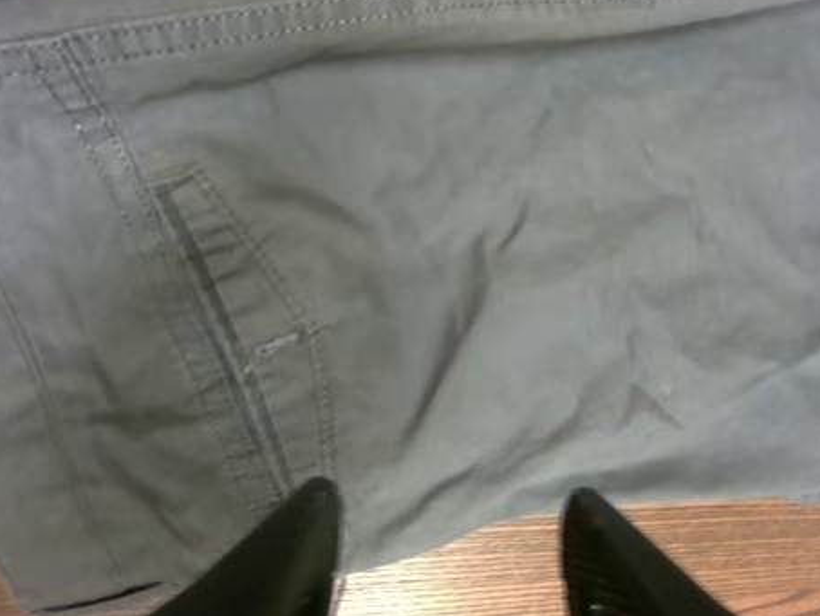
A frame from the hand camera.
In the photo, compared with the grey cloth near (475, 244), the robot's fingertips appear lower.
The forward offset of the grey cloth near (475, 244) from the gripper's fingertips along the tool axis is 16 cm.
